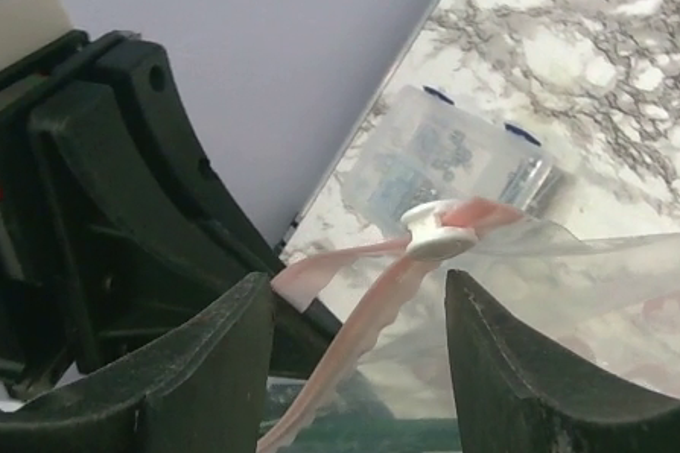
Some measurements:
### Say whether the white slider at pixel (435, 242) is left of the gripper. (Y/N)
N

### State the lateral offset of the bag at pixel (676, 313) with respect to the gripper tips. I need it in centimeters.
right: 20.5 cm

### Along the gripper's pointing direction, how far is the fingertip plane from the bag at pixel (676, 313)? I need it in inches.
4.7 in

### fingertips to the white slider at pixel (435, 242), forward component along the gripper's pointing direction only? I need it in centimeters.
0.7 cm

